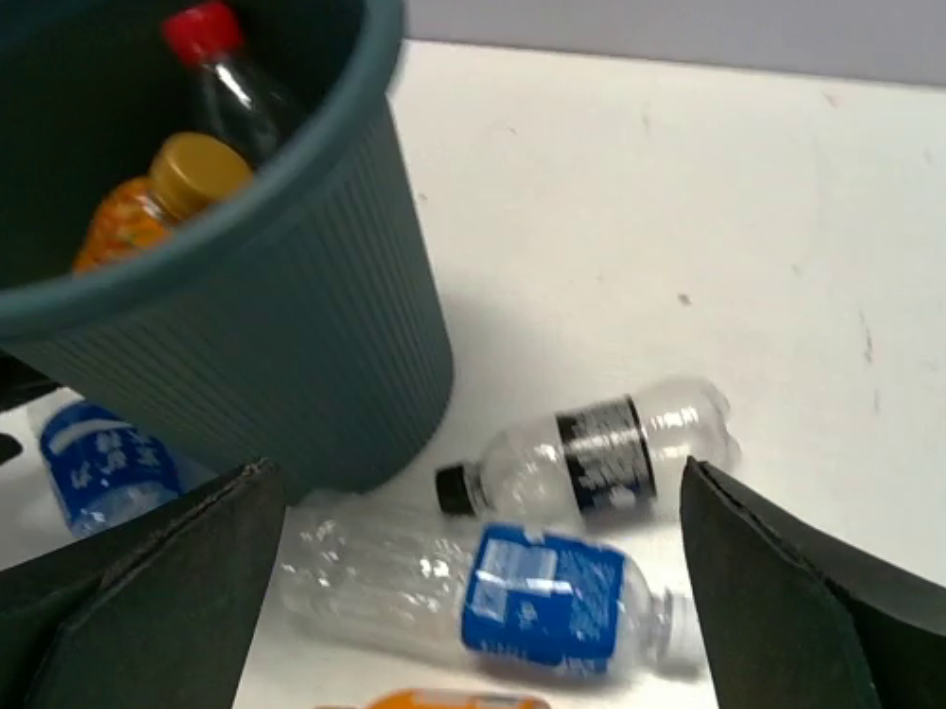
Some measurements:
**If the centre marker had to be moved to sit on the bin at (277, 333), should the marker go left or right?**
Left

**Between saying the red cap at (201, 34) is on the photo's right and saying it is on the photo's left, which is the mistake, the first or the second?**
The first

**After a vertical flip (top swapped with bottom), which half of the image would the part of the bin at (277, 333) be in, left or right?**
Left

